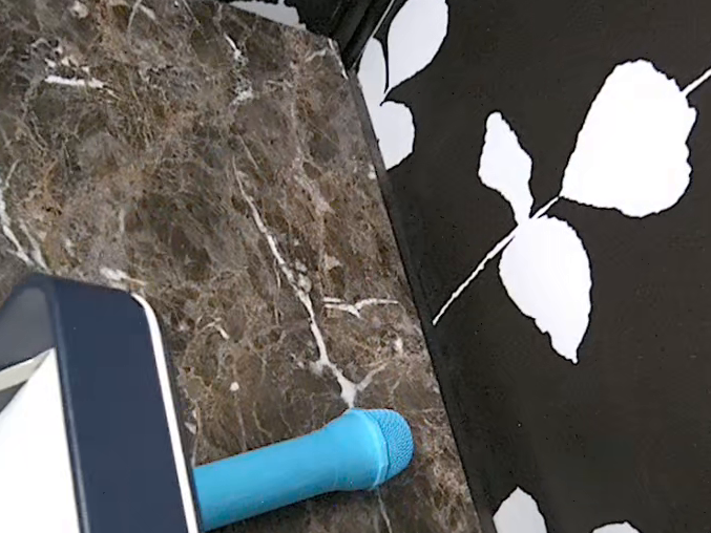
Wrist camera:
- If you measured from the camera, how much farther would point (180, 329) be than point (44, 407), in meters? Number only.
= 0.251
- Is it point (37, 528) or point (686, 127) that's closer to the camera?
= point (37, 528)
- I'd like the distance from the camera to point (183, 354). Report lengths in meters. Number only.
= 0.444
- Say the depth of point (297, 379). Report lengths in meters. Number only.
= 0.476
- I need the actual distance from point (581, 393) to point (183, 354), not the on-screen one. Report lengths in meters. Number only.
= 0.258
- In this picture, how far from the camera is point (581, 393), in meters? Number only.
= 0.451
